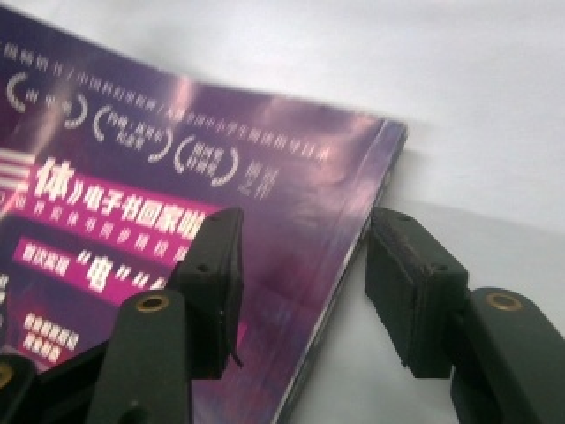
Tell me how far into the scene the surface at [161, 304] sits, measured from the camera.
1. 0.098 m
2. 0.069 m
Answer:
2. 0.069 m
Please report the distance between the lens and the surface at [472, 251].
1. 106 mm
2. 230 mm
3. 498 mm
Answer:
1. 106 mm
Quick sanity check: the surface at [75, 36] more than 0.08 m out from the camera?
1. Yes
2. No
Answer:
1. Yes
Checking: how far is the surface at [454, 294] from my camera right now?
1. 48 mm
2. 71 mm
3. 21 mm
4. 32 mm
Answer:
2. 71 mm
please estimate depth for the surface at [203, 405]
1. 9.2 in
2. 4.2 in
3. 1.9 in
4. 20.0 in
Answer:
2. 4.2 in
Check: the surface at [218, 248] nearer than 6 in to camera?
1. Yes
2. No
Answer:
1. Yes
